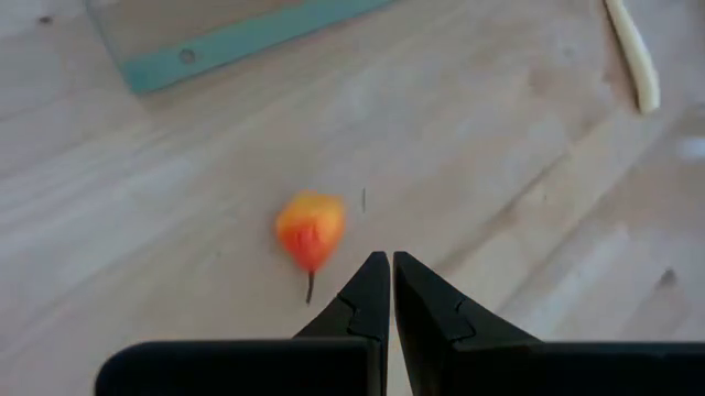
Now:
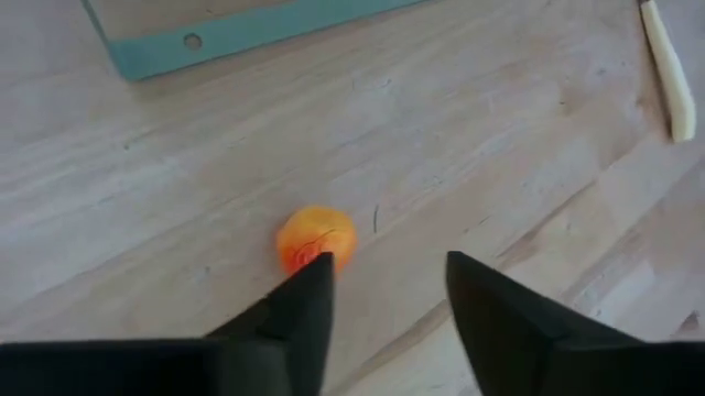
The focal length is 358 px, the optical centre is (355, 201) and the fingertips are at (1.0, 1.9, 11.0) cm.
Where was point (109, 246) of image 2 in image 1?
[131, 240]
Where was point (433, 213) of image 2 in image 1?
[416, 193]
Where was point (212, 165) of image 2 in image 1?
[214, 163]
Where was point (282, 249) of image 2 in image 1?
[282, 231]
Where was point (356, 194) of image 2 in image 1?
[344, 180]
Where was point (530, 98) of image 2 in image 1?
[500, 82]
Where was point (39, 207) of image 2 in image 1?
[67, 210]
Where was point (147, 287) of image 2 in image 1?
[167, 272]
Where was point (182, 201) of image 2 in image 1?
[191, 196]
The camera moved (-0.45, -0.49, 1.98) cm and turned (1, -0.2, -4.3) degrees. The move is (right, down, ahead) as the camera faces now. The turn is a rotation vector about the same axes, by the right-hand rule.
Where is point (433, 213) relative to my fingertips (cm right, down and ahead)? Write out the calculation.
Match in image 1: (416, 193)
Lens distortion: small
Without the rotation = (416, 193) rotated by (-1, 0.2, 4.3) degrees = (417, 204)
Shift in x = 417 − 433 = -16 px
Pixels from centre = 417 − 355 = 62 px
Depth = (focal length × move right − pixels from centre × move ahead) / shift = (358 × (-0.45) − 62 × 1.98) / (-16) = (-161.1 − 122.76) / (-16) = -283.86 / (-16) = 17.7 cm
Right of the camera = (x − centre x) × depth / focal length = (433 − 355) × 17.7 / 358 = 3.9 cm
Down from the camera = (y − centre y) × depth / focal length = (213 − 201) × 17.7 / 358 = 0.6 cm
From the fingertips = (right, down, depth) − fingertips = (3.9, 0.6, 17.7) − (1.0, 1.9, 11.0) = (2.9, -1.3, 6.7) cm
If I closed now, would that point be between the fingertips? no
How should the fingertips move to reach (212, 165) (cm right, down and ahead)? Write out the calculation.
Match in image 1: (214, 163)
Lens distortion: small
Without the rotation = (214, 163) rotated by (-1, 0.2, 4.3) degrees = (219, 159)
Shift in x = 219 − 212 = 7 px, too small to triangulate
Depth by eye ≈ 14.1 cm
Right of the camera = (x − centre x) × depth / focal length = (212 − 355) × 14.1 / 358 = -5.6 cm
Down from the camera = (y − centre y) × depth / focal length = (165 − 201) × 14.1 / 358 = -1.4 cm
From the fingertips = (right, down, depth) − fingertips = (-5.6, -1.4, 14.1) − (1.0, 1.9, 11.0) = (-6.6, -3.3, 3.1) cm
If I closed now, would that point be between the fingertips? no
